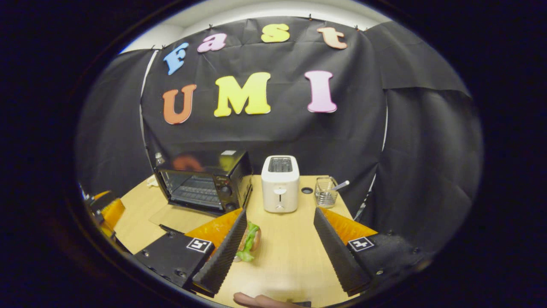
Give me the range from the camera to the spot at pixel column 288, row 107.
Options: 46.5 cm | 73.0 cm | 114.5 cm
73.0 cm

Give me the range from the camera to the spot at pixel column 182, row 200.
Options: 41.6 cm | 91.4 cm | 8.6 cm | 18.9 cm
41.6 cm

Give me the range from the camera to the spot at pixel column 186, row 225.
Options: 16.2 cm | 33.8 cm
33.8 cm

Give me the range from the camera to the spot at pixel column 247, row 117.
Options: 76.5 cm | 123.1 cm
76.5 cm

Give me the range from the camera to the spot at pixel column 329, row 142.
Options: 76.6 cm | 139.2 cm
76.6 cm

